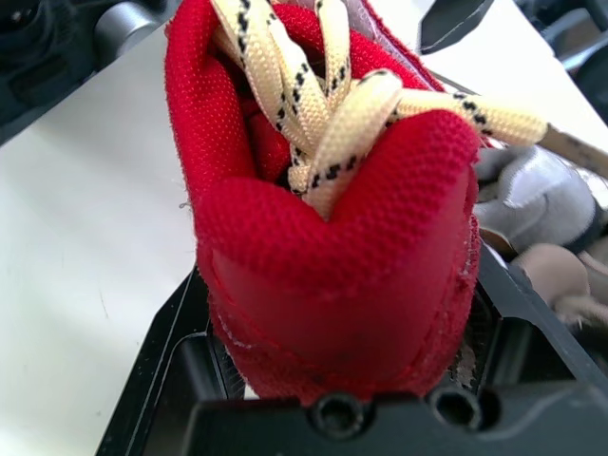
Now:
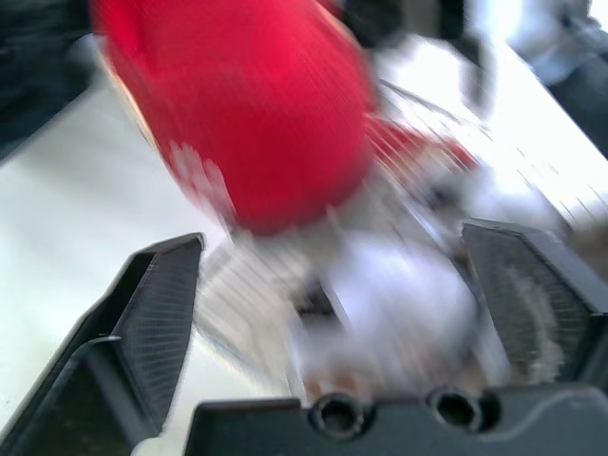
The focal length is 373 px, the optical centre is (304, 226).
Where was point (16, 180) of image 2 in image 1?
[35, 147]
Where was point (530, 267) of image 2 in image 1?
on the gripper
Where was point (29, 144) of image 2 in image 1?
[48, 111]
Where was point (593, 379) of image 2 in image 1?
on the gripper
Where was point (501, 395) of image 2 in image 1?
on the gripper
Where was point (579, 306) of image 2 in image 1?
on the gripper
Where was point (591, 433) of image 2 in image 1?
on the gripper
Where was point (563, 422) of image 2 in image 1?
on the gripper
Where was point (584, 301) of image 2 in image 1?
on the gripper
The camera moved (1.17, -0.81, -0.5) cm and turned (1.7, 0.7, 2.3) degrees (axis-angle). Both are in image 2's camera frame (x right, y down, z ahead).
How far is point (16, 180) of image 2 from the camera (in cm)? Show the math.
In image 1: (35, 147)
Lens distortion: small
Corrected for the turn = (35, 147) rotated by (-1.7, -0.7, -2.3) degrees = (27, 169)
Disparity in x = 27 − 16 = 11 px
Pixels from centre = 27 − 304 = -277 px
Depth = (focal length × move right − pixels from centre × move ahead) ÷ disparity = (373 × 1.17 − (-277) × (-0.5)) ÷ 11 = (436.41 − 138.5) ÷ 11 = 297.91 ÷ 11 = 27.1 cm
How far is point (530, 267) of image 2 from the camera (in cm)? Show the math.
In image 1: it moves with the camera, so can't triangulate
Depth ≈ 7.2 cm
